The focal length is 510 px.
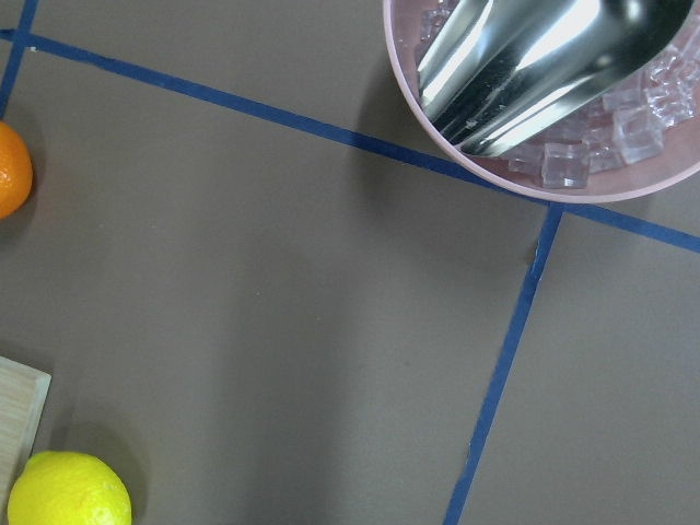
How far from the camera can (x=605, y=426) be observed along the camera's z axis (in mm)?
353

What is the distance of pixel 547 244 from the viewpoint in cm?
35.1

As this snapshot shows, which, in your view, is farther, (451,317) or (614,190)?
(451,317)

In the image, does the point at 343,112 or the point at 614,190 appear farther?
the point at 343,112

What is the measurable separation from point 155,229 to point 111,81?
0.368 ft

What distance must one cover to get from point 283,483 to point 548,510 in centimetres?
18.9

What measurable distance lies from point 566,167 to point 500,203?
0.194 ft

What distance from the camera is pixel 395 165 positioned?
0.356 meters

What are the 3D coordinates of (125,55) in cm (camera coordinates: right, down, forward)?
(-16.4, -14.9, 36.6)

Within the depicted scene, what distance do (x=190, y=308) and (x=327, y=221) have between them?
0.390 ft

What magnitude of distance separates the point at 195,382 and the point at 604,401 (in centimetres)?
29.1

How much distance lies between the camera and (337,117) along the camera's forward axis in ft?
1.174

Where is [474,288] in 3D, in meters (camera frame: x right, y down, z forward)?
(0.086, 0.019, 0.355)

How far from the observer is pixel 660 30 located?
0.256m

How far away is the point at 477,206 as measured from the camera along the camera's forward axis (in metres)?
0.354

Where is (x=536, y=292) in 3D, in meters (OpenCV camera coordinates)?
(0.129, 0.022, 0.353)

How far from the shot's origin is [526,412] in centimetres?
35.6

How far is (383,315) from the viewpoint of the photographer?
360mm

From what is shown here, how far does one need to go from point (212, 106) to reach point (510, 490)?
34.6 centimetres

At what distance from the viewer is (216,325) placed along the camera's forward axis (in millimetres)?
368

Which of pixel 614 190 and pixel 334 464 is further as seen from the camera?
pixel 334 464
